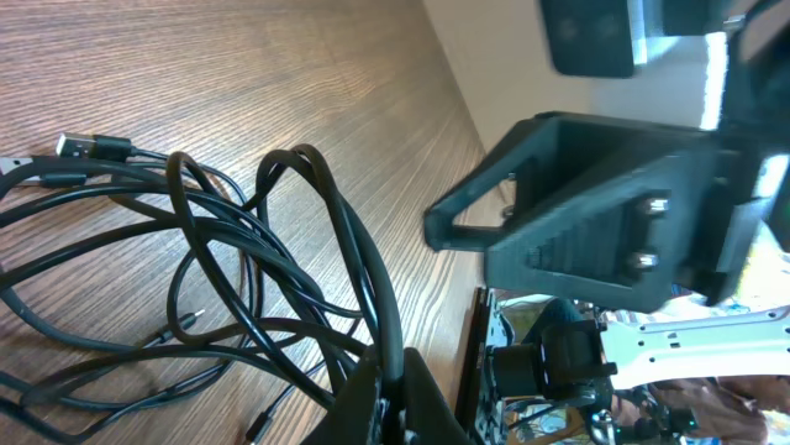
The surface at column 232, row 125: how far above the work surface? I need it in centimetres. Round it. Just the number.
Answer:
0
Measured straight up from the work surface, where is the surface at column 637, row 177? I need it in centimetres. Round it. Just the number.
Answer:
22
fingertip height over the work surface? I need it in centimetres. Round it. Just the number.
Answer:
16
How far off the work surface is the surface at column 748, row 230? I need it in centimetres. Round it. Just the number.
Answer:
25
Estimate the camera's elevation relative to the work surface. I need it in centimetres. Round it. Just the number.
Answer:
21
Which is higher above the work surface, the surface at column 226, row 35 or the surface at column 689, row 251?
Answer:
surface at column 689, row 251
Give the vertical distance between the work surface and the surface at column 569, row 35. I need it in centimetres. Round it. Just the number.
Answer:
22
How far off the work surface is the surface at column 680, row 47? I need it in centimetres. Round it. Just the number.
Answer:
25
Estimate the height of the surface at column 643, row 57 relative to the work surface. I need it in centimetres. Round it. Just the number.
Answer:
24
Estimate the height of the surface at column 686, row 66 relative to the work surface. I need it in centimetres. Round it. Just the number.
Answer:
25
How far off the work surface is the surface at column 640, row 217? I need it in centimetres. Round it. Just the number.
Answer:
22
